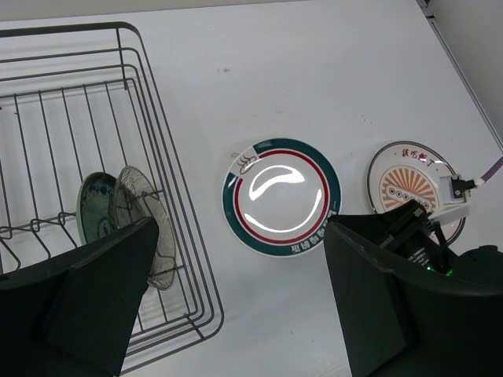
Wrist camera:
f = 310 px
### If a printed copy of the photo were rotated by 180 degrees once, where would the dish rack seen at 82,111 be, left or right?
Right

### Would shoving the dish rack seen at 82,111 leftward bring it closer to the middle of the picture?
No

